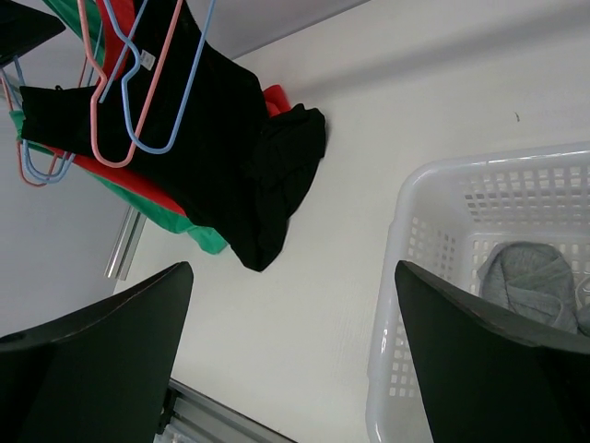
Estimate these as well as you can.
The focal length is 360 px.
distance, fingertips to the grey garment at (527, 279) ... 28.4 centimetres
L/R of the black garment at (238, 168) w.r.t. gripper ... left
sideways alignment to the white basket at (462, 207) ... right by 16.8 centimetres
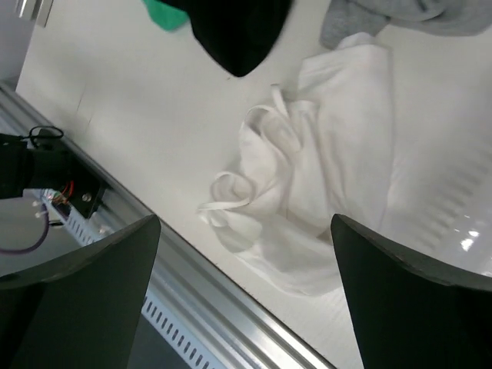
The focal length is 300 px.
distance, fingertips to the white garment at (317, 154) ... 17.7 centimetres
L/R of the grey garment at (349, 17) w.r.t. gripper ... right
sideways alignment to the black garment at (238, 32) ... left by 0.8 centimetres
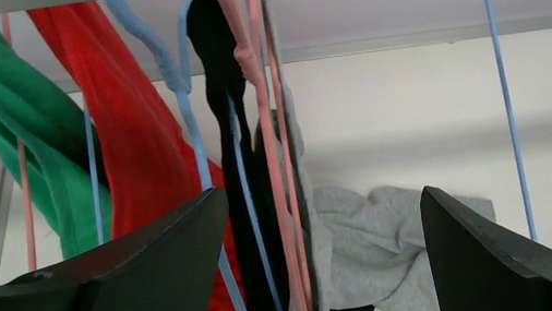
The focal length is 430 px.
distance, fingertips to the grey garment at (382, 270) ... 34.7 centimetres
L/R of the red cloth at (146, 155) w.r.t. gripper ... left
